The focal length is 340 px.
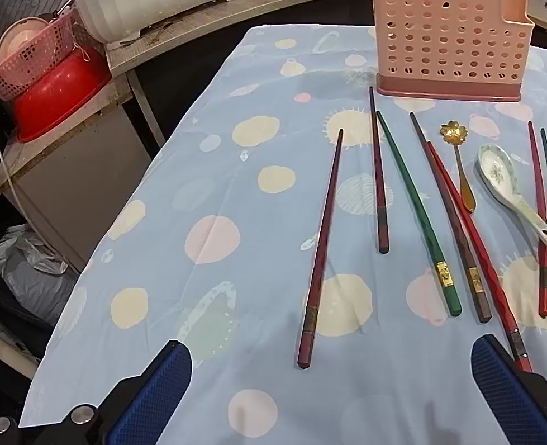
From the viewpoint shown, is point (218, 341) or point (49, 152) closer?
point (218, 341)

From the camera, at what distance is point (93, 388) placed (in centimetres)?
20.8

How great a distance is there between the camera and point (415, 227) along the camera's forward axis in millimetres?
249

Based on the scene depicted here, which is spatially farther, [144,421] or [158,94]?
[158,94]

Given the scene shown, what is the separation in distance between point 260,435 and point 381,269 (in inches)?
5.46

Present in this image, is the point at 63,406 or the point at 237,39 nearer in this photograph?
the point at 63,406

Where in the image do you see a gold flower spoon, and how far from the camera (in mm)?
(460,164), 279 mm

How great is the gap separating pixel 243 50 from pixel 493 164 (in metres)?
0.426

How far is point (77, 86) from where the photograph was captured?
62.9 centimetres

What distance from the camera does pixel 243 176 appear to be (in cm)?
32.4

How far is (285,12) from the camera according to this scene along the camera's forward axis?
24.02 inches

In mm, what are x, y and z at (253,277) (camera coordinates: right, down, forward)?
(-15, 40, 249)

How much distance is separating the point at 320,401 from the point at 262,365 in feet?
0.140

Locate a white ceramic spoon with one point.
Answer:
(513, 193)

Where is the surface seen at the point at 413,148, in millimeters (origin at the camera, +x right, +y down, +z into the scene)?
(132, -72, 306)

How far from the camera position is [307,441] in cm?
16.6

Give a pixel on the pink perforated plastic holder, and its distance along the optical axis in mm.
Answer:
(448,38), 298 mm

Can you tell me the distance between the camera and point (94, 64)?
65.3 cm

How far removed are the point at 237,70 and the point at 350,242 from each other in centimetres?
34.8

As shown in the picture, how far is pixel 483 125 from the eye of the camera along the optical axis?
1.005 feet
